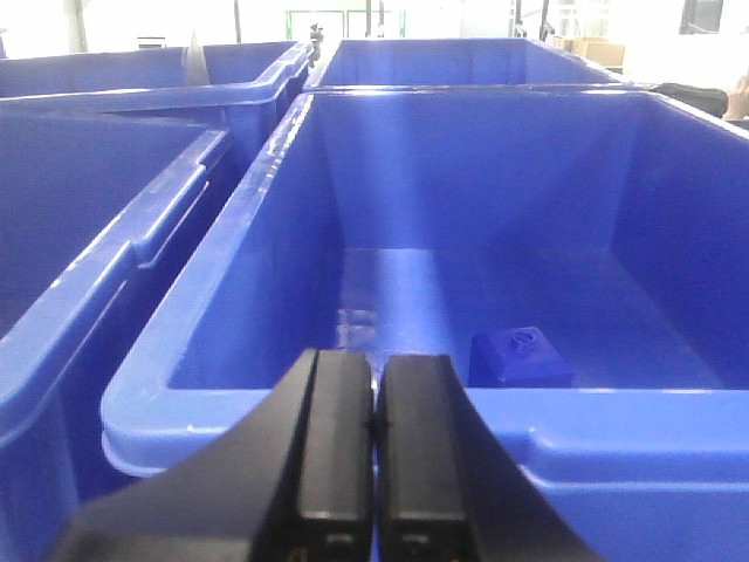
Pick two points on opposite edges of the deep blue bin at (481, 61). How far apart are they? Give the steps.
Physical span ≈ 34.4 cm
Endpoints: (318, 64), (584, 60)
Span in the image = √((584 - 318)² + (64 - 60)²) = 266 px
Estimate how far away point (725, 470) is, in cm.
14.5
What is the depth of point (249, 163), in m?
0.495
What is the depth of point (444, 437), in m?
0.085
